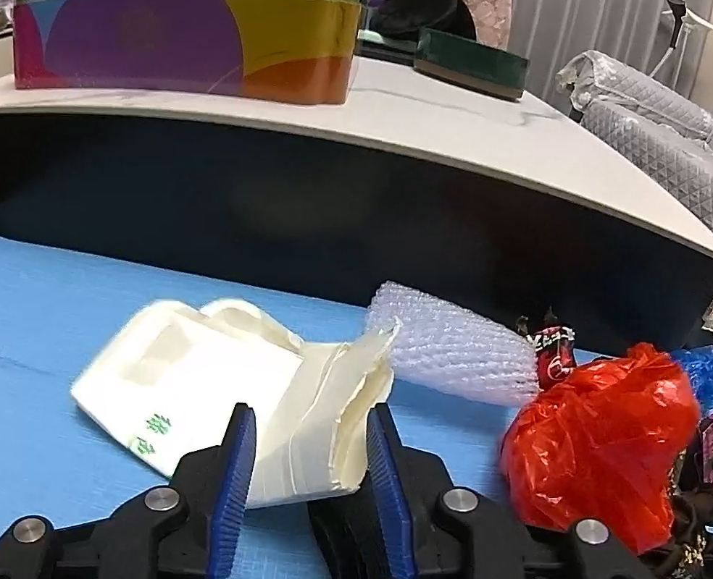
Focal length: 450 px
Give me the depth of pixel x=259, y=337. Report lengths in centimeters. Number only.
21.2
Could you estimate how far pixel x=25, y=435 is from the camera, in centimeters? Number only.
14.5
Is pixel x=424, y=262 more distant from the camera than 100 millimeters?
Yep.
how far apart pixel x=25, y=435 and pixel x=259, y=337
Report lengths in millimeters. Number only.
121
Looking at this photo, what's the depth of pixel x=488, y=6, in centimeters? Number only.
62.4
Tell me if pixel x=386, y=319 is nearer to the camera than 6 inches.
Nope.
